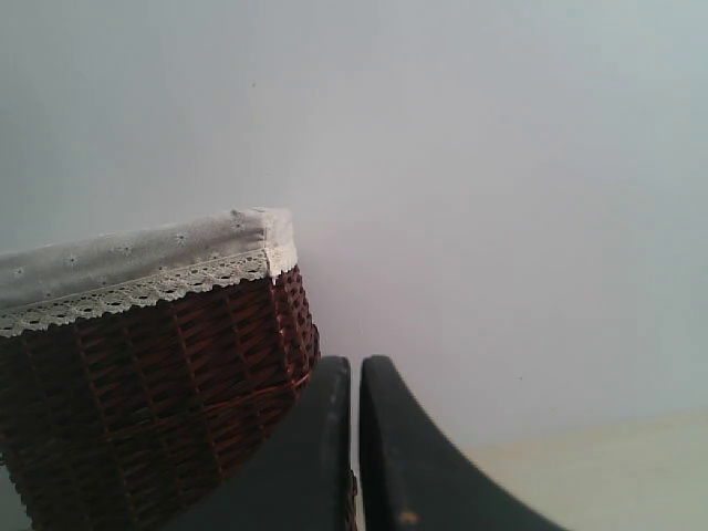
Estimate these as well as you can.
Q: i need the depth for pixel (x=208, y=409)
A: I'd estimate 48.7 cm.
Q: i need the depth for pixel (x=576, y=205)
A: I'd estimate 64.7 cm.
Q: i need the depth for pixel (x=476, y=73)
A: I'd estimate 63.3 cm.
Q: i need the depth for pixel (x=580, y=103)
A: I'd estimate 63.2 cm.
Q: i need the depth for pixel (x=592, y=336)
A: I'd estimate 66.7 cm.
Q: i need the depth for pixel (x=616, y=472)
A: I'd estimate 57.8 cm.
